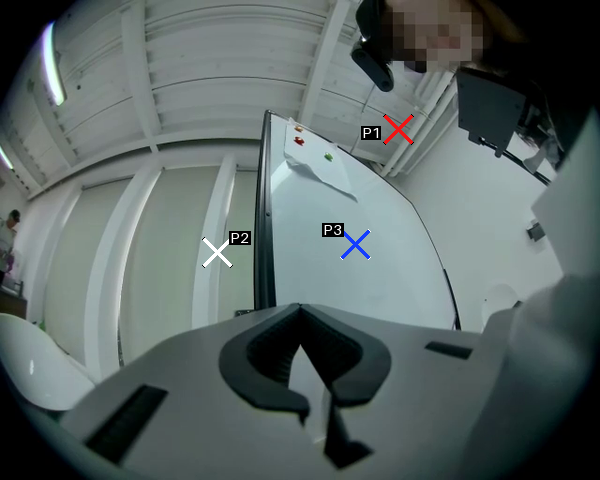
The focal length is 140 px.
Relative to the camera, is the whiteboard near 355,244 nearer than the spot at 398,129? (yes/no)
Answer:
Yes.
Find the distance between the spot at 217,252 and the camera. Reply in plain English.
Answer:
Approximately 0.889 metres.
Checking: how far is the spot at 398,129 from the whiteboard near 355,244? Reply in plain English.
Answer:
Estimated: 2.303 metres.
